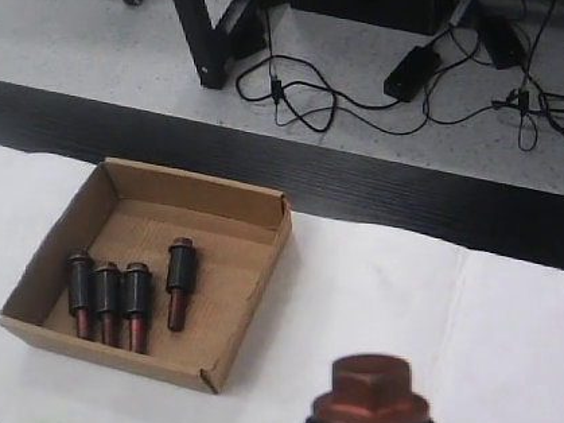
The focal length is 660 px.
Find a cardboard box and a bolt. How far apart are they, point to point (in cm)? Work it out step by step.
Cardboard box: at (244, 293), depth: about 50.1 cm
Bolt: at (372, 388), depth: about 10.7 cm
Gap in the image plane: about 9.6 cm
Depth gap = 50.1 - 10.7 = 39.4 cm
Total distance = sqrt(gap in the image plane^2 + depth gap^2) = sqrt(9.6^2 + 39.4^2) = 40.6 cm
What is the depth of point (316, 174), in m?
0.57
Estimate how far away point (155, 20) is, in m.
1.79
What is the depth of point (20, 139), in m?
0.60
